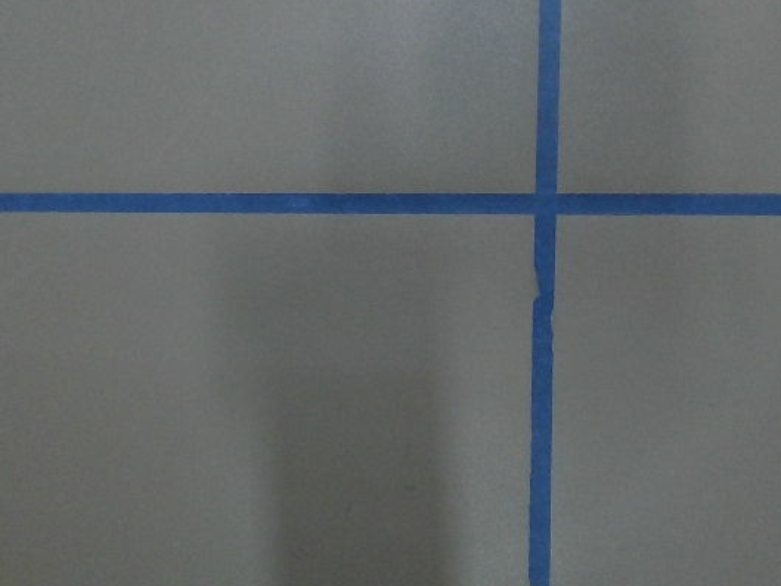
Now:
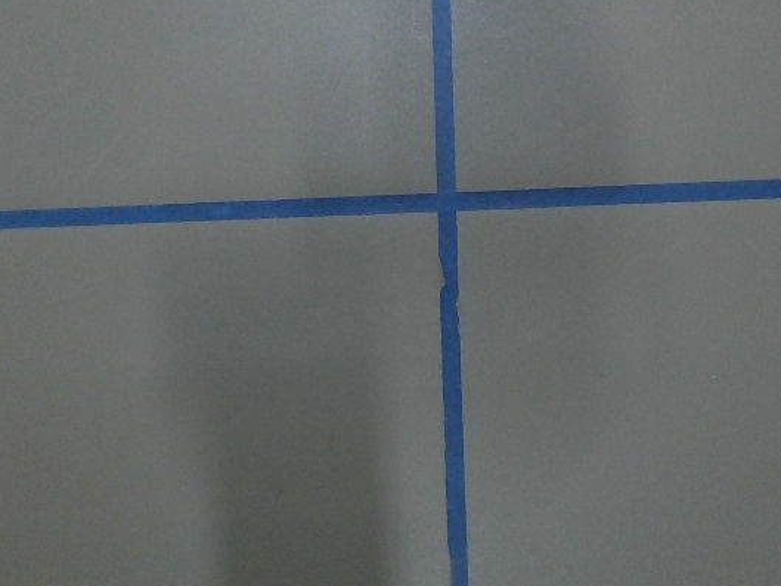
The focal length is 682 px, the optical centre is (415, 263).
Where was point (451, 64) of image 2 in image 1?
[558, 48]
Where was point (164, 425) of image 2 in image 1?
[233, 427]
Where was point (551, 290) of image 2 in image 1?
[657, 306]
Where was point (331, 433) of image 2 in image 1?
[408, 445]
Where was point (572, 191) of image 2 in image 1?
[687, 197]
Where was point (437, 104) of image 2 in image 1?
[541, 93]
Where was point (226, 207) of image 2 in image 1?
[304, 199]
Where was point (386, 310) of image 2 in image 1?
[472, 319]
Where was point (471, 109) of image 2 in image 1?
[579, 101]
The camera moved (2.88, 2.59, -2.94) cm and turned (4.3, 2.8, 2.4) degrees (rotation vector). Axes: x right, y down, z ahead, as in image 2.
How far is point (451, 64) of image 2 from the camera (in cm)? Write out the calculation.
Same point in image 1: (558, 48)
Lens distortion: small
Corrected for the turn = (558, 48) rotated by (-4.3, -2.8, -2.4) degrees = (513, 100)
Shift in x = 513 - 451 = 62 px
Pixels from centre = 513 - 415 = 98 px
Depth = (focal length × move right - pixels from centre × move ahead) / shift = (682 × 2.88 - 98 × (-2.94)) / 62 = (1964.16 - (-288.12)) / 62 = 2252.28 / 62 = 36.3 cm
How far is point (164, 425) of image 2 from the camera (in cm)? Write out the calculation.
Same point in image 1: (233, 427)
Lens distortion: small
Corrected for the turn = (233, 427) rotated by (-4.3, -2.8, -2.4) degrees = (201, 494)
Shift in y = 494 - 425 = 69 px
Pixels from centre = 494 - 263 = 231 px
Depth = (focal length × move down - pixels from centre × move ahead) / shift = (682 × 2.59 - 231 × (-2.94)) / 69 = (1766.38 - (-679.14)) / 69 = 2445.52 / 69 = 35.4 cm
